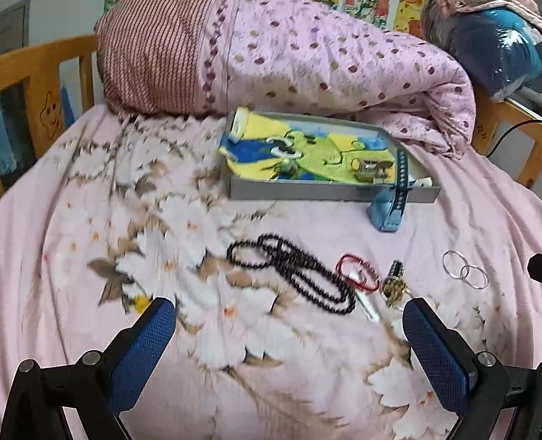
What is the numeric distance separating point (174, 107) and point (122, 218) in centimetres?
33.2

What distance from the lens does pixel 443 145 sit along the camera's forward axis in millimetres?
541

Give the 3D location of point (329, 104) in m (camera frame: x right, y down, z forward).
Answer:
(0.119, -0.243, 0.519)

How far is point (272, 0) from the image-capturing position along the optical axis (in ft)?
1.582

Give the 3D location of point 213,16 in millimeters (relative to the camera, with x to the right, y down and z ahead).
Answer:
(-129, -431, 442)

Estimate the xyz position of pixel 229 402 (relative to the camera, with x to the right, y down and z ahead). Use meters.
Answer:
(-0.031, 0.126, 0.154)

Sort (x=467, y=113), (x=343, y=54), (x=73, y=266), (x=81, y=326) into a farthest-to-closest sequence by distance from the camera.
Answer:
1. (x=467, y=113)
2. (x=343, y=54)
3. (x=73, y=266)
4. (x=81, y=326)

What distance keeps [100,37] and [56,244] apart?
0.603 m

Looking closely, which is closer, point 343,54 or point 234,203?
point 234,203

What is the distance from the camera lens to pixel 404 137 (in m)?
0.572

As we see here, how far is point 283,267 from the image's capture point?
0.262m

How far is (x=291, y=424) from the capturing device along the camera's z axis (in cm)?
14.7

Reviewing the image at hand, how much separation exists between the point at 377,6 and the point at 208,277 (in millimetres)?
1424

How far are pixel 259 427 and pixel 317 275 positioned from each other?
0.154 metres

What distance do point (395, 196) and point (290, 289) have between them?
6.82 inches

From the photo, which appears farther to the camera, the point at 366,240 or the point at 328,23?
the point at 328,23

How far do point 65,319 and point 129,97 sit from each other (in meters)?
0.461

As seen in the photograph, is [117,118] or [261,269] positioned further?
[117,118]

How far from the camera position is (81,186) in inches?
12.21

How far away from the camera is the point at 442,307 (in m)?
0.237

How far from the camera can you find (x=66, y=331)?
0.541 ft

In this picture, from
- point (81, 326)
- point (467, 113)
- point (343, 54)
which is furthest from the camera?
point (467, 113)

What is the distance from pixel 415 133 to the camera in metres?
0.566
